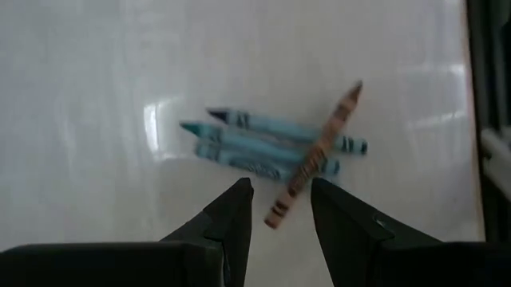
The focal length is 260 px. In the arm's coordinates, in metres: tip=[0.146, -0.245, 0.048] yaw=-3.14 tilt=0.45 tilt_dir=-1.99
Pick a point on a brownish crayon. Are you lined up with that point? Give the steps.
Brownish crayon: pixel (314, 155)
Spot straight below the gripper: (273, 187)
Error right in the picture ~ 0.017 m
Error up in the picture ~ 0.015 m
Picture right, in the arm's axes = (cos(yaw), sin(yaw)) = (cos(-3.14), sin(-3.14)) = (-1.000, -0.002)
Picture up, in the arm's axes = (-sin(yaw), cos(yaw)) = (0.002, -1.000)
Move = error right * picture right + error up * picture up = 0.017 * (-1.000, -0.002) + 0.015 * (0.002, -1.000) = (-0.017, -0.015) m
New position = tip + move = (0.146, -0.245) + (-0.017, -0.015) = (0.129, -0.260) m
Length of the move = sqrt((-0.017)**2 + (-0.015)**2) = 0.023 m
Lined up (within 0.02 m)? 0.023 >= 0.02, so no
